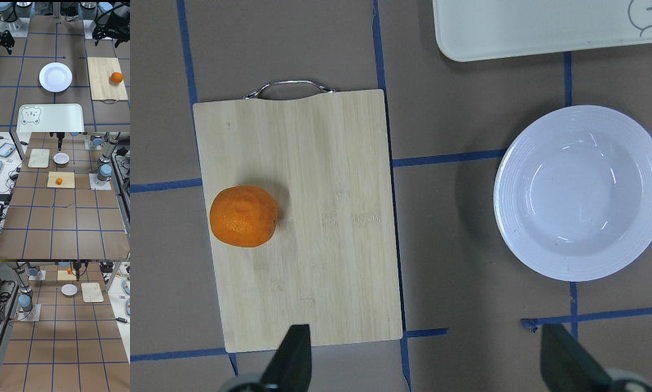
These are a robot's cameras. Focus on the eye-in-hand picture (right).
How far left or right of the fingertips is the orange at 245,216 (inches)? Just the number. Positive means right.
-7

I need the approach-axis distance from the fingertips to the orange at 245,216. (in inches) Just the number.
10

